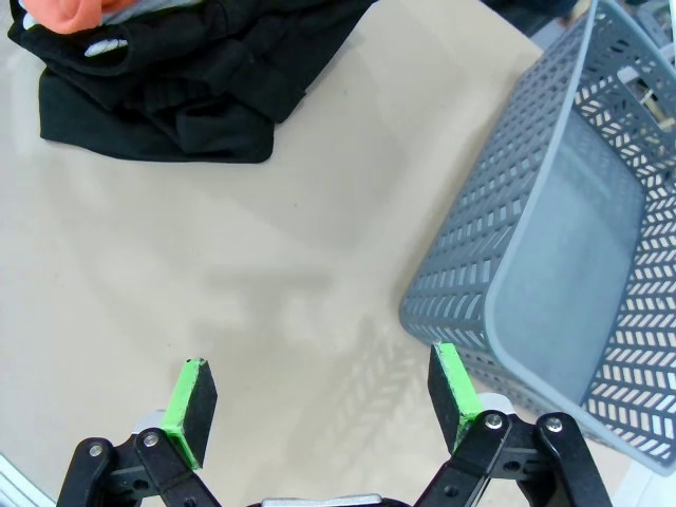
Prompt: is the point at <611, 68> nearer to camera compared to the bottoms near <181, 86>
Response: nope

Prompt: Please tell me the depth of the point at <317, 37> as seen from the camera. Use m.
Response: about 0.218 meters

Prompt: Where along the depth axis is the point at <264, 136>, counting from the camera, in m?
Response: about 0.237 meters

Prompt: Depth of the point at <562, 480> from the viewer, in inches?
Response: about 2.7 inches

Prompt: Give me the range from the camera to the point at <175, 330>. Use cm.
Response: about 23.1 centimeters

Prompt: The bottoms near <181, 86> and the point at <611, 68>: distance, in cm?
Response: about 34.9 centimeters

